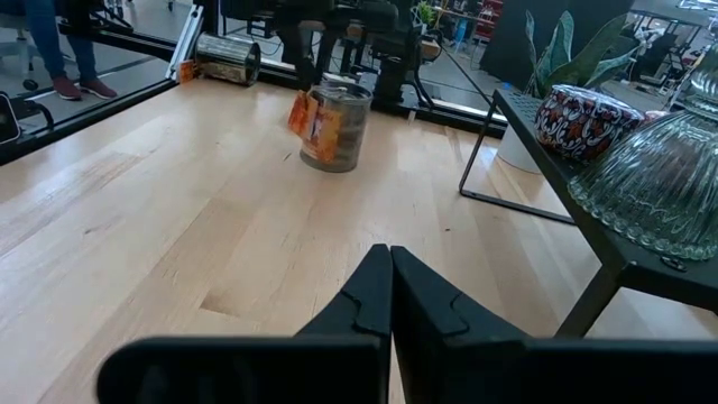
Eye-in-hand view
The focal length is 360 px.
<question>Depth estimate for the point at x=165, y=277, please.
(1) 26 centimetres
(2) 89 centimetres
(3) 14 centimetres
(4) 48 centimetres</question>
<answer>(1) 26 centimetres</answer>
<question>Find the depth of the point at x=466, y=182.
(1) 51 centimetres
(2) 21 centimetres
(3) 33 centimetres</question>
<answer>(1) 51 centimetres</answer>
<question>Which is at less depth: the point at x=360, y=219 or the point at x=424, y=299?
(1) the point at x=424, y=299
(2) the point at x=360, y=219</question>
<answer>(1) the point at x=424, y=299</answer>
<question>Which one is more distant from the lens: the point at x=219, y=271 or the point at x=452, y=175?
(1) the point at x=219, y=271
(2) the point at x=452, y=175</question>
<answer>(2) the point at x=452, y=175</answer>
